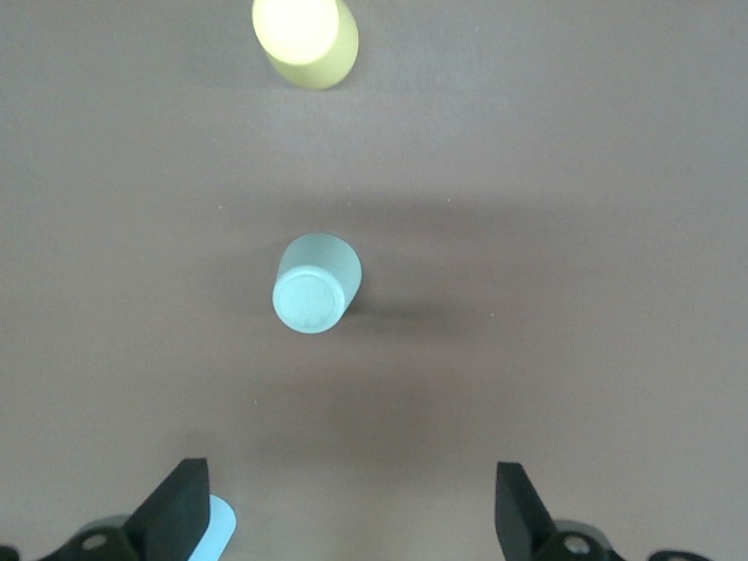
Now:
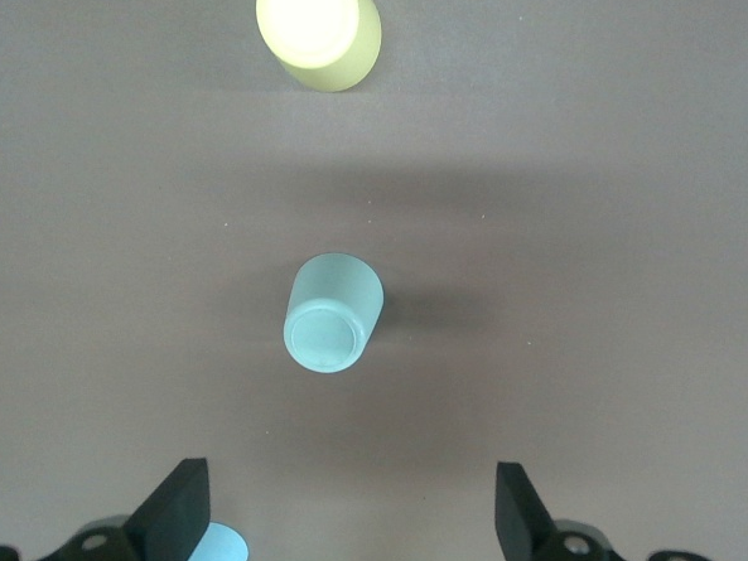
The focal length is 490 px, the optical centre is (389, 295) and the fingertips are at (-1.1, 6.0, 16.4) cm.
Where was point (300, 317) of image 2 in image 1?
[288, 281]
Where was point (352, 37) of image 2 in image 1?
[333, 39]
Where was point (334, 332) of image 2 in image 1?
[317, 295]
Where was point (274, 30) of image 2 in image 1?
[266, 27]
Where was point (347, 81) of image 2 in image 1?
[329, 80]
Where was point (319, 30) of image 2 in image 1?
[305, 32]
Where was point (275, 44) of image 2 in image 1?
[266, 40]
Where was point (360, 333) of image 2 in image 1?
[340, 299]
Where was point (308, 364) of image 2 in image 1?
[294, 325]
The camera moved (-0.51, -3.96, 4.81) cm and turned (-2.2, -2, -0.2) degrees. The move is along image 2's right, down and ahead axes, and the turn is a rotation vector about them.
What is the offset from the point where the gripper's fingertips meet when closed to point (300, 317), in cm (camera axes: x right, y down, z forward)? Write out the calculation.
In image 1: (288, 281)
Lens distortion: small
With the camera's turn undone = (288, 281) rotated by (2.2, 2, 0.2) degrees = (306, 262)
Disparity in y = 262 - 317 = -55 px
Pixels from centre = 262 - 295 = -33 px
Depth = (focal length * move down - pixels from centre * move ahead) / disparity = (490 * (-3.96) - (-33) * 4.81) / (-55) = (-1940.4 - (-158.73)) / (-55) = -1781.67 / (-55) = 32.4 cm
Right of the camera = (x - centre x) * depth / focal length = (300 - 389) * 32.4 / 490 = -5.9 cm
Down from the camera = (y - centre y) * depth / focal length = (317 - 295) * 32.4 / 490 = 1.5 cm
From the fingertips = (right, down, depth) - fingertips = (-5.9, 1.5, 32.4) - (-1.1, 6.0, 16.4) = (-4.8, -4.5, 16.0) cm
Is that point where the fingertips would close? no
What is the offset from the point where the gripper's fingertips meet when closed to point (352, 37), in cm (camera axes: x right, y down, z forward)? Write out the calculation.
In image 1: (333, 39)
Lens distortion: small
With the camera's turn undone = (333, 39) rotated by (2.2, 2, 0.2) degrees = (350, 15)
Disparity in y = 15 - 37 = -22 px
Pixels from centre = 15 - 295 = -280 px
Depth = (focal length * move down - pixels from centre * move ahead) / disparity = (490 * (-3.96) - (-280) * 4.81) / (-22) = (-1940.4 - (-1346.8)) / (-22) = -593.6 / (-22) = 27.0 cm
Right of the camera ≈ -2.0 cm
Down from the camera ≈ -14.4 cm
From the fingertips = (right, down, depth) - fingertips = (-2.0, -14.4, 27.0) - (-1.1, 6.0, 16.4) = (-0.9, -20.4, 10.6) cm
Is that point where the fingertips would close? no
